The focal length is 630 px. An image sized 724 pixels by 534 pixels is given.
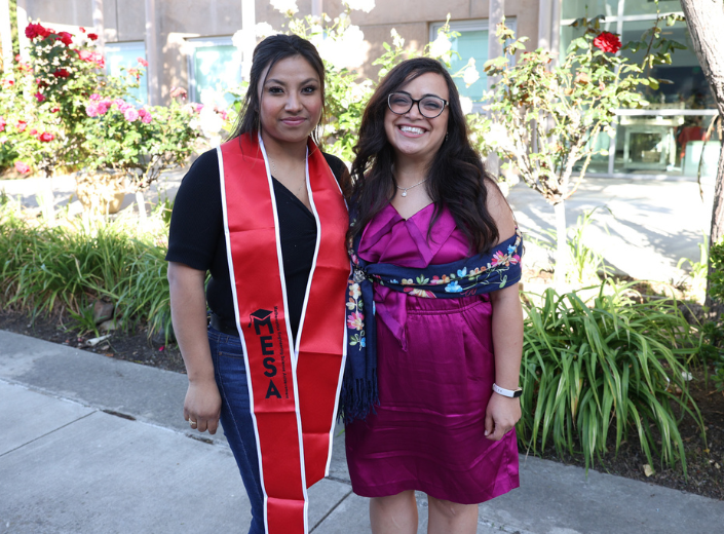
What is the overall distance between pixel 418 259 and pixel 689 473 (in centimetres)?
190

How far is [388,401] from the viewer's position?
201 centimetres

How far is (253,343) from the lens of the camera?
1.85 m

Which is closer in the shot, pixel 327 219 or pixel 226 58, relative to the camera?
pixel 327 219

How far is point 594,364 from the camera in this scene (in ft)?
9.84

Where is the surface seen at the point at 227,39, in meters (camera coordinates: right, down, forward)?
(-2.79, -4.72, 13.09)

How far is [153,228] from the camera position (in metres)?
5.91

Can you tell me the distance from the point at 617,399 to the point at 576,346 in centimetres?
35

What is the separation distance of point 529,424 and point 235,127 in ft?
6.72

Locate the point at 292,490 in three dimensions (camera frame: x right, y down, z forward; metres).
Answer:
(-0.22, 0.70, 1.98)

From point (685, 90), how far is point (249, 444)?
11.1 m

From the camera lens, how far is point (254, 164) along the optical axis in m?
1.87

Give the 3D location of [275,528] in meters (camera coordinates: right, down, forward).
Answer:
(-0.27, 0.82, 1.97)

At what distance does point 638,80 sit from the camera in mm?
4438

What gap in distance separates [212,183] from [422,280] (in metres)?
0.67

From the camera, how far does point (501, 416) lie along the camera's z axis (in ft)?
6.44

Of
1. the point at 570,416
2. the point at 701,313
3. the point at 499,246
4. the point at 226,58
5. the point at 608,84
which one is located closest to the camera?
the point at 499,246

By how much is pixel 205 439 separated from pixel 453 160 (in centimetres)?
212

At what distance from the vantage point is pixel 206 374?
6.12ft

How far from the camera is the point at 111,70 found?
14.4 m

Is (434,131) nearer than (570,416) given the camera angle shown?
Yes

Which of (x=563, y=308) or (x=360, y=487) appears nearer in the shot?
(x=360, y=487)

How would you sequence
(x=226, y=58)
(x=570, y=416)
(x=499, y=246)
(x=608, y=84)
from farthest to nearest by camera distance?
(x=226, y=58)
(x=608, y=84)
(x=570, y=416)
(x=499, y=246)
